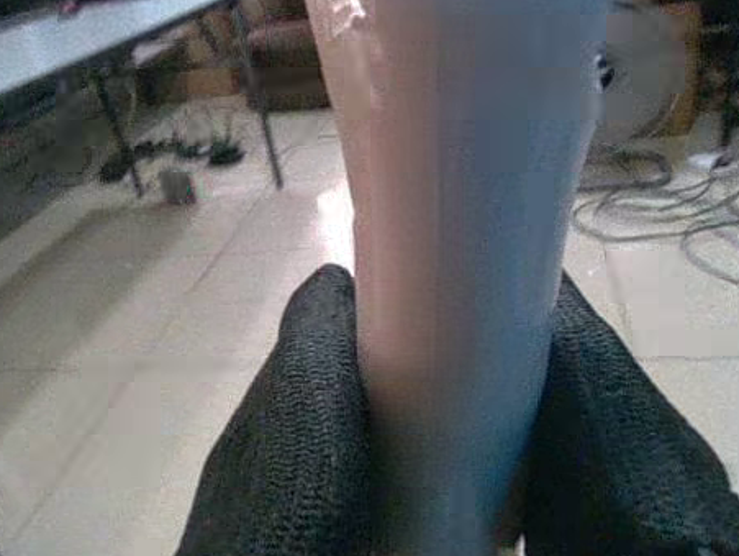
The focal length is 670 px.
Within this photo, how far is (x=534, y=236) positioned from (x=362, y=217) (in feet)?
0.050

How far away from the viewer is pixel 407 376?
6.5cm

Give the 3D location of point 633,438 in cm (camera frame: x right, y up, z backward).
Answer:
(2.4, -1.5, -6.1)

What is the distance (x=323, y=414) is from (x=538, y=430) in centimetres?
2.4

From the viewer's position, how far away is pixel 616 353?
0.232 feet

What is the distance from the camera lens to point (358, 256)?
0.208ft

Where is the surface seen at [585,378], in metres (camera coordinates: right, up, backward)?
(0.022, -0.010, -0.068)

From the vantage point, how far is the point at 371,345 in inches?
2.62

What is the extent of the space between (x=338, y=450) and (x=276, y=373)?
12mm

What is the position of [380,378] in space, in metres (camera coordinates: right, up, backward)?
(0.001, -0.010, -0.067)

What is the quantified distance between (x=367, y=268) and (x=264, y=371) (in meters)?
0.017

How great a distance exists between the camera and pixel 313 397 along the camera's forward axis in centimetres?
6.4

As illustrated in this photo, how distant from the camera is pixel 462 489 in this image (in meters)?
0.070

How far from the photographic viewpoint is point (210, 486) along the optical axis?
0.200 feet

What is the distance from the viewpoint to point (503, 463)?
69mm

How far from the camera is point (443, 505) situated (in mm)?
71
